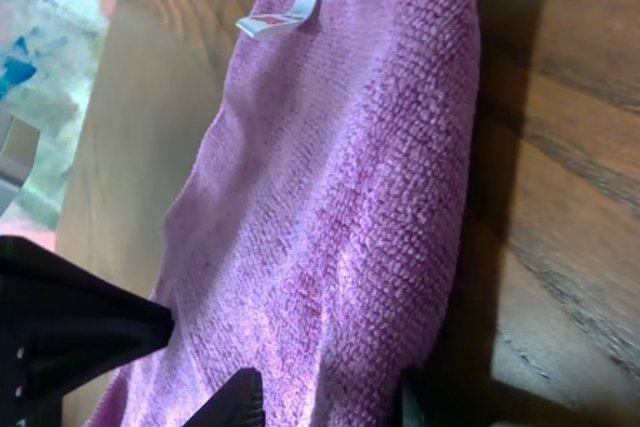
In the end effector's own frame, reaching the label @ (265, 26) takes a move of 2.5 cm left, 6.9 cm up and 11.9 cm forward.
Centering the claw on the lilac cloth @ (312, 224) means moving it 0.4 cm left and 2.2 cm up.
